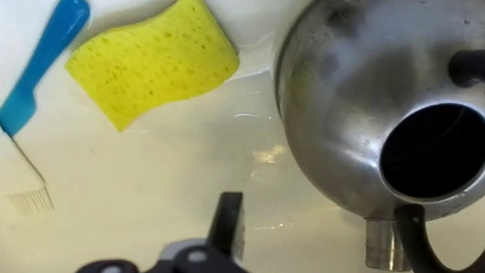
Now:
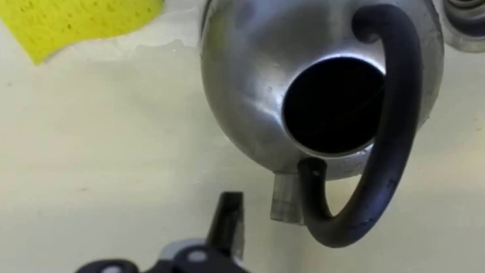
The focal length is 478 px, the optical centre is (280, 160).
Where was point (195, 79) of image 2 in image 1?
[271, 128]
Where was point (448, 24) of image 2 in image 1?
out of view
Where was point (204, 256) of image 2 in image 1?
on the gripper
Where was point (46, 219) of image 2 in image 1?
out of view
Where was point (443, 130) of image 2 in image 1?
out of view
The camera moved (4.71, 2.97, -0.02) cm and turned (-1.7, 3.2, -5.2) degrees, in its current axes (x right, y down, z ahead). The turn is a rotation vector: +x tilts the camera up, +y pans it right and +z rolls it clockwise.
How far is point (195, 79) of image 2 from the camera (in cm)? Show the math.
Same point in image 1: (271, 128)
Lens distortion: small
Without the rotation = (271, 128) rotated by (1.7, -3.2, 5.2) degrees = (248, 112)
Shift in x = 248 - 195 = 53 px
Pixels from centre = 248 - 280 = -32 px
Depth = (focal length × move right - pixels from centre × move ahead) / shift = (478 × 4.71 - (-32) × (-0.02)) / 53 = (2251.38 - 0.64) / 53 = 2250.74 / 53 = 42.5 cm
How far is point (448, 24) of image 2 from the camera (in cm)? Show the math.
Same point in image 1: out of view, so can't triangulate
Depth ≈ 42.7 cm
